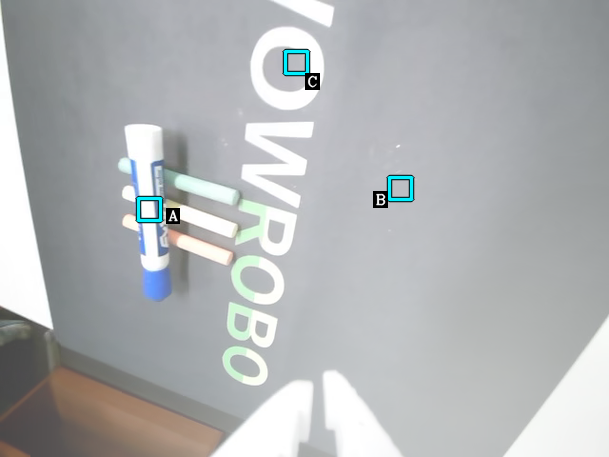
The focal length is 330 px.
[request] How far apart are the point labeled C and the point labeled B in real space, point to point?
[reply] 86 mm
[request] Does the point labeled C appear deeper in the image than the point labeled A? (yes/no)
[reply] no
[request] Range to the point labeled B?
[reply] 180 mm
